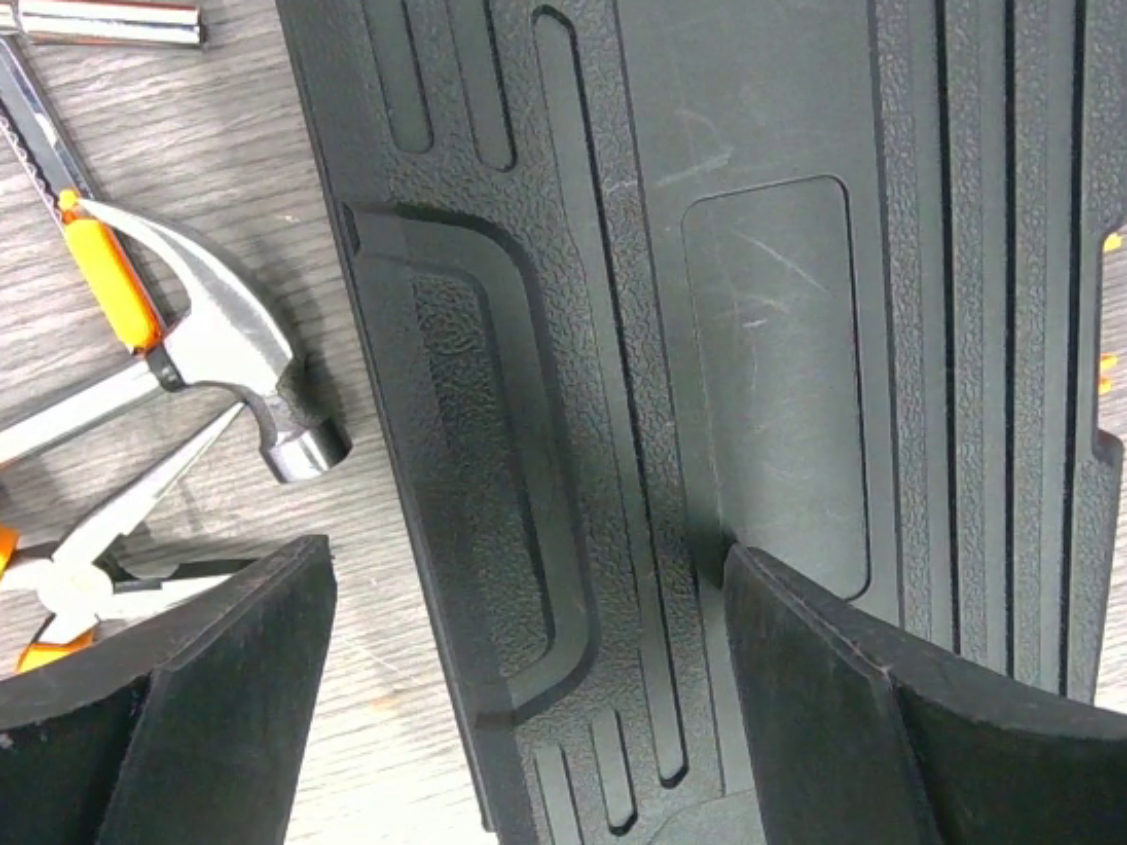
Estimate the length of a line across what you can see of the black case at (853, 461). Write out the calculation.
True span ≈ 13.9 cm
Endpoints: (393, 461), (1119, 461)
Span in the image = 1119 − 393 = 726 px
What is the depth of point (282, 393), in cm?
18.1
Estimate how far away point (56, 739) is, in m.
0.06
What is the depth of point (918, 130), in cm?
13.2
